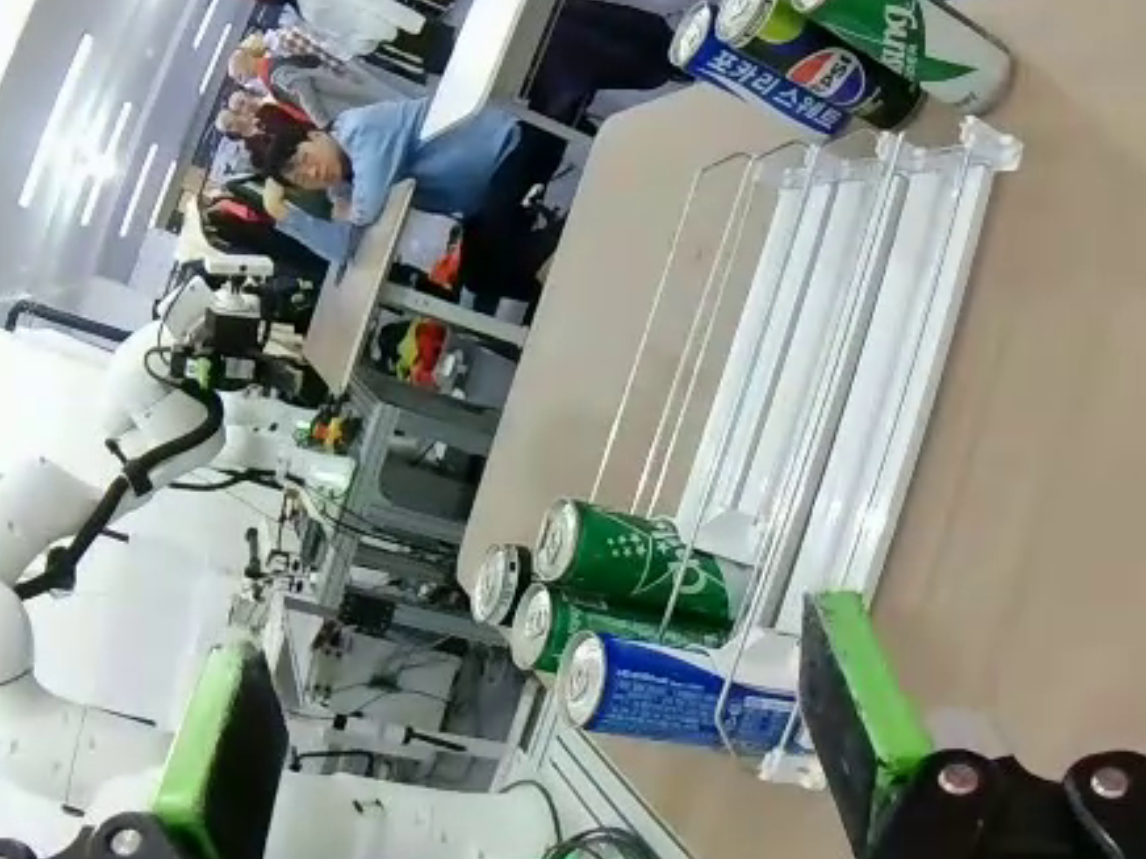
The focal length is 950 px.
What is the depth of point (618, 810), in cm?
91.2
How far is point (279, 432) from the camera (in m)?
2.948
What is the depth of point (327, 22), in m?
4.366
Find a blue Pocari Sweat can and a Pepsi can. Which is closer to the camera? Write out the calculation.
Blue Pocari Sweat can: pixel (700, 53), depth ~ 62.1 cm
Pepsi can: pixel (758, 24), depth ~ 55.0 cm
Comparison: 55.0 < 62.1
Closer to the camera: Pepsi can
